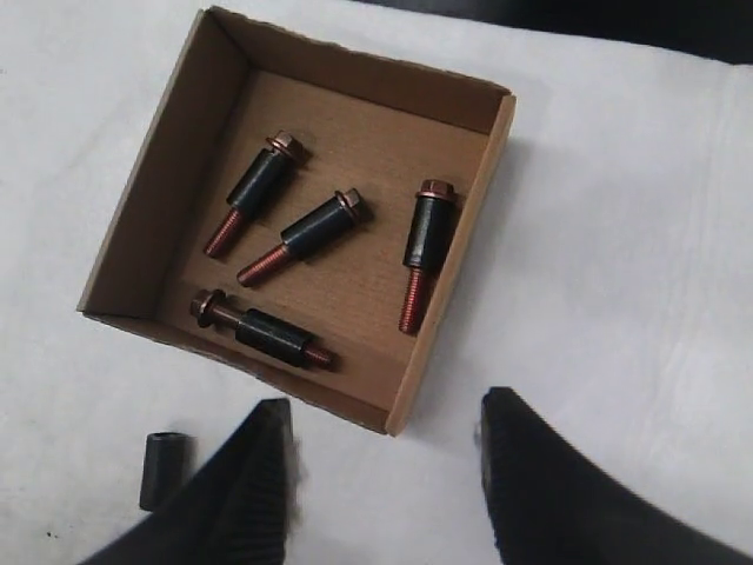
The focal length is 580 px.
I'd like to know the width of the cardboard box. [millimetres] 147 mm.
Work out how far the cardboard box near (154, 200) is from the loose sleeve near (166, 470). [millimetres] 129 mm.
